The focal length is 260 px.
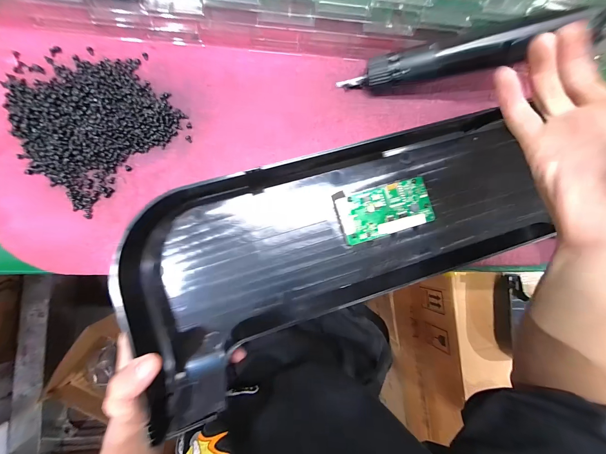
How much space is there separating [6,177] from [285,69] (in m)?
0.278

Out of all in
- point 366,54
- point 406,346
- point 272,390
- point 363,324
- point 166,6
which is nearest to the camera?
point 166,6

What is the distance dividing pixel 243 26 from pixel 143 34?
9.7 cm

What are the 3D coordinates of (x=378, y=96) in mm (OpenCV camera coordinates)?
(84, -143, 284)

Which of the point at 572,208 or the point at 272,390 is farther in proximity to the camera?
the point at 272,390

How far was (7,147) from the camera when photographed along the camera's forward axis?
9.22 inches

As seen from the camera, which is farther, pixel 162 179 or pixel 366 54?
pixel 366 54

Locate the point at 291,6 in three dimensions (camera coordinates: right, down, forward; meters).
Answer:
(-0.011, -0.214, 0.250)

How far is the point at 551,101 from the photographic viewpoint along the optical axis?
0.185 meters

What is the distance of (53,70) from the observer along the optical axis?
241 millimetres

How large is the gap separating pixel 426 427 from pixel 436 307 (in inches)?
13.38

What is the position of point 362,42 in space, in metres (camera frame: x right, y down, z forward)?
(0.062, -0.193, 0.269)

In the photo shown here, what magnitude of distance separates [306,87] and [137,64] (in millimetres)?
168

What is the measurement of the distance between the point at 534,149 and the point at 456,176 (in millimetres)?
120

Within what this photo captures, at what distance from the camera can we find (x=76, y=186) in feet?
0.773

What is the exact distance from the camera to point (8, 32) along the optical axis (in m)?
0.239

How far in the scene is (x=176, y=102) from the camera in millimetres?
255

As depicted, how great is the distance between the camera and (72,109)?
23.5cm

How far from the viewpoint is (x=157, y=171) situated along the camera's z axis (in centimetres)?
24.8

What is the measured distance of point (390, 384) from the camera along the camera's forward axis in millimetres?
1016

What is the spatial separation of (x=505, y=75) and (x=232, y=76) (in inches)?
9.09

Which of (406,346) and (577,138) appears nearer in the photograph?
(577,138)

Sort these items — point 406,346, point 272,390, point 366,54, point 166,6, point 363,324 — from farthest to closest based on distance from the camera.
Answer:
point 406,346, point 363,324, point 272,390, point 366,54, point 166,6
